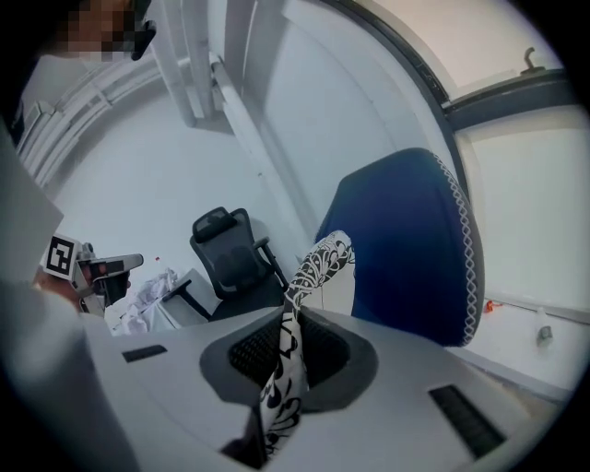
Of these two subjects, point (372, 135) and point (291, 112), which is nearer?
point (372, 135)

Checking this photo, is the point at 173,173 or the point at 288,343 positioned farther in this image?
the point at 173,173

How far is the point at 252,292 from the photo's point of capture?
33.58 inches

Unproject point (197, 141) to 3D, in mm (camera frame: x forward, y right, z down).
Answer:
(861, -808, -791)

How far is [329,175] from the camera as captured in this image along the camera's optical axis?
0.58 meters

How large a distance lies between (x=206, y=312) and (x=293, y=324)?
93.2 centimetres

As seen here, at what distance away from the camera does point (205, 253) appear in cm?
87.1

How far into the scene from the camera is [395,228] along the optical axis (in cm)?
17.7

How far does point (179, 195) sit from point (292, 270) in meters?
1.11

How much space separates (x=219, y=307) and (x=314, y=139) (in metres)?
1.11

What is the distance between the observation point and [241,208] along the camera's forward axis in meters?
0.95

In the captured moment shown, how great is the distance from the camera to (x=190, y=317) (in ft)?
2.00

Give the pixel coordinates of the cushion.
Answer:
[402, 249]

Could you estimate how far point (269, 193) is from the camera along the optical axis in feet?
2.56

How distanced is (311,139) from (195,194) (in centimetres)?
91.3

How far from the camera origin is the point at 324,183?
64.0 centimetres

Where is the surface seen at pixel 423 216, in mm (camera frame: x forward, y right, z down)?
(131, 150, -26)

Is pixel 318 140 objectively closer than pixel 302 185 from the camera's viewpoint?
Yes
